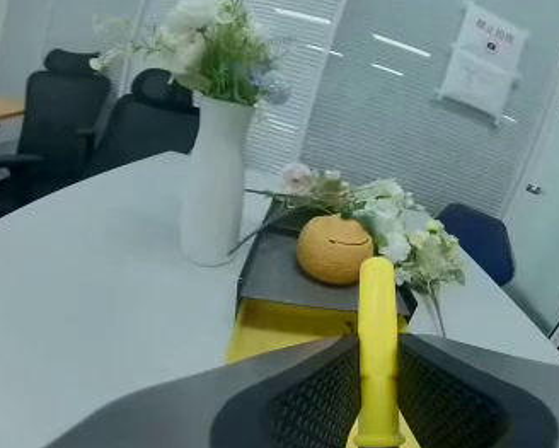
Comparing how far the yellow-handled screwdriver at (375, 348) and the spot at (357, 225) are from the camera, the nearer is the yellow-handled screwdriver at (375, 348).
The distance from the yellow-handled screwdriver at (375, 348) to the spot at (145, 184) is 25.9 inches.
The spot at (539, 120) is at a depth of 29.2 inches.
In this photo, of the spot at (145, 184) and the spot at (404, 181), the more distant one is the spot at (404, 181).
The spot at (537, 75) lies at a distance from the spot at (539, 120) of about 8.9 inches.
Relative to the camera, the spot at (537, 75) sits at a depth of 26.4 inches.
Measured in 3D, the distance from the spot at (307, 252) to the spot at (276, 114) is 39.7 inches.
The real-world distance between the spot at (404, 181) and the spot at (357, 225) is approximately 36.8 inches.
